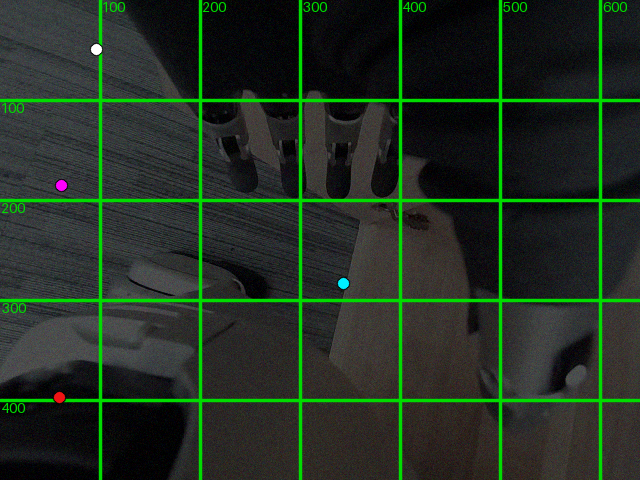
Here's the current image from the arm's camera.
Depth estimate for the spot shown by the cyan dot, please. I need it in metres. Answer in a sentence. The depth is 0.657 meters.
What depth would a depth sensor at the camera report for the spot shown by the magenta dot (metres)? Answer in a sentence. That's 0.502 meters.
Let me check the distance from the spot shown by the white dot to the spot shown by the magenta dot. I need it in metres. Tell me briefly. 0.254 meters
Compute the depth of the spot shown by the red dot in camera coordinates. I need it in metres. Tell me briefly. Approximately 0.077 meters.
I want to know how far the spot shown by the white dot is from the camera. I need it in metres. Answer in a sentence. Its depth is about 0.537 meters.
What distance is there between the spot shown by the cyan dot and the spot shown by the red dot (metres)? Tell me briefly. Roughly 0.590 meters.
